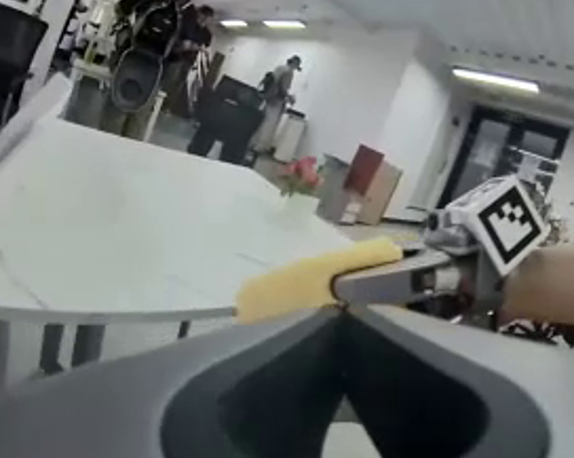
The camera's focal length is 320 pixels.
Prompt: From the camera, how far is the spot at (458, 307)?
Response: About 0.27m.

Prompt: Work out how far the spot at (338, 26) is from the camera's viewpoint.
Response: 4.33m from the camera.

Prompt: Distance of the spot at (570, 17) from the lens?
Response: Approximately 1.75m.

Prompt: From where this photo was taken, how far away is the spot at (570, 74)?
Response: Somewhere near 2.59m.

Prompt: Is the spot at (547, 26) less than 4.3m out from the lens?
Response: Yes

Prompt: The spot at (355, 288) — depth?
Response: I'd estimate 0.27m.

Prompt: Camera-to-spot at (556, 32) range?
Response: Its depth is about 2.09m.

